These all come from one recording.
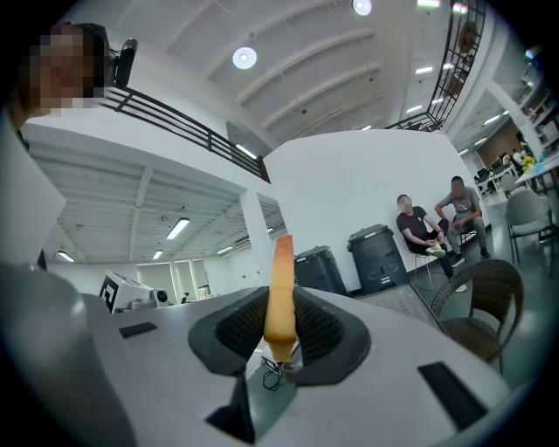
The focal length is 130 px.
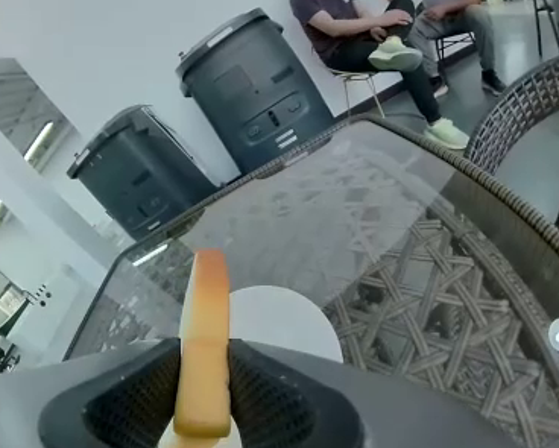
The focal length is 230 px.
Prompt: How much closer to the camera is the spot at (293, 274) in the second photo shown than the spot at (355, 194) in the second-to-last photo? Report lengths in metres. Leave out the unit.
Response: 1.96

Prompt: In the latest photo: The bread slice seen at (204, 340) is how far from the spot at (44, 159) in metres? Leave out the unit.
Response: 5.36

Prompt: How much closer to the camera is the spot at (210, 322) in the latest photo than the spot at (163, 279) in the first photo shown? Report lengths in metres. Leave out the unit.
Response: 4.22

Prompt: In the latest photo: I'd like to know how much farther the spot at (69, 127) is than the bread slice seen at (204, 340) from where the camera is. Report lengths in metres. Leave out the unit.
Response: 2.78

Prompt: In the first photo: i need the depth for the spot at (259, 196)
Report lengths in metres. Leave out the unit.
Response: 2.63

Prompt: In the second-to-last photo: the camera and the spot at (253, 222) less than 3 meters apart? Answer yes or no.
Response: yes

